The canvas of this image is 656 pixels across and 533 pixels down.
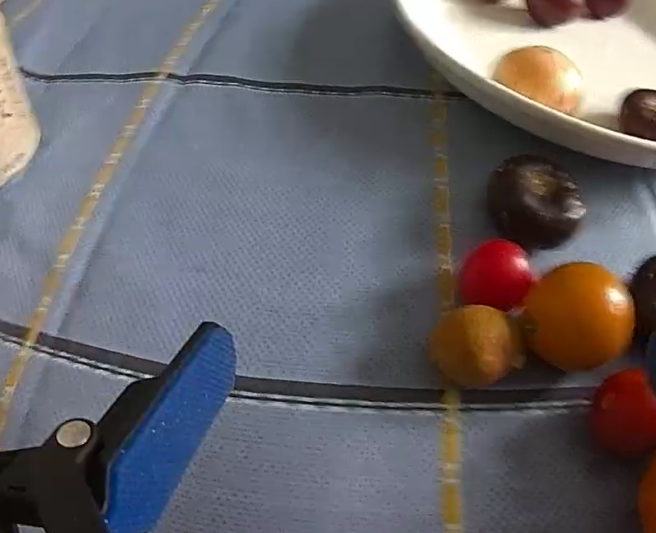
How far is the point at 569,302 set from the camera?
145mm

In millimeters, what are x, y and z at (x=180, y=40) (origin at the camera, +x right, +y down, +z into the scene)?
(-100, -138, 293)

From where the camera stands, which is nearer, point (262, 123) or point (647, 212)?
point (647, 212)

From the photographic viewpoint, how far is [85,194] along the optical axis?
8.58 inches

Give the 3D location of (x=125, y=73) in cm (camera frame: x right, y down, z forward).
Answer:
(-12.7, -10.8, 27.3)

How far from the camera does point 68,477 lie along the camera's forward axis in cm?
6.8

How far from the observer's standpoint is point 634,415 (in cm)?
12.8

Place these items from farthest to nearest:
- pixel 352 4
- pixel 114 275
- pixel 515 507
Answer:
pixel 352 4
pixel 114 275
pixel 515 507

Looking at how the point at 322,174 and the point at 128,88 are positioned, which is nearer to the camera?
the point at 322,174

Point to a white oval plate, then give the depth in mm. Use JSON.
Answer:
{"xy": [613, 40], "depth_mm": 289}

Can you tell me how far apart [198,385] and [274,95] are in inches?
7.53

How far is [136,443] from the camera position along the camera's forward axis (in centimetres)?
7.8

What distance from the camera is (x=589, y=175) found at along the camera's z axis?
0.217m

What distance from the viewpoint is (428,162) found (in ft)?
0.740

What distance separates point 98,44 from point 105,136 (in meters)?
0.102

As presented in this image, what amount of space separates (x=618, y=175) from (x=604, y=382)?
0.124m

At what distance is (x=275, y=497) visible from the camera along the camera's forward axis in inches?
5.67

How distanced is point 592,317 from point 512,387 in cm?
3.8
